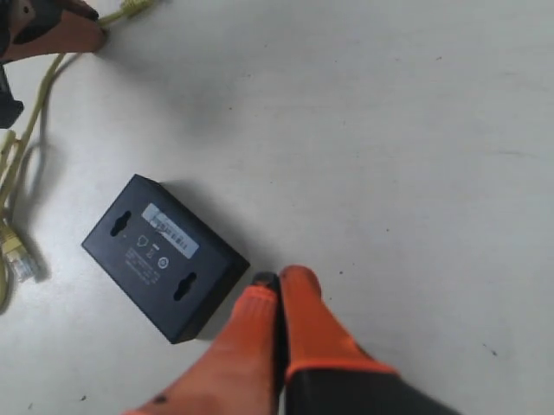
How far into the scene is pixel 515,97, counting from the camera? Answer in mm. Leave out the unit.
222

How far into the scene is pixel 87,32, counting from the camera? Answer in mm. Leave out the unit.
289

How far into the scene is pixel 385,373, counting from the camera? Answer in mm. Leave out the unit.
71

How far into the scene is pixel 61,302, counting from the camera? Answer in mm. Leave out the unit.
275

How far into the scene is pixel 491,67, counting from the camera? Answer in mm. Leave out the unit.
228

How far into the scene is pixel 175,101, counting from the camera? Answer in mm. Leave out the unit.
284

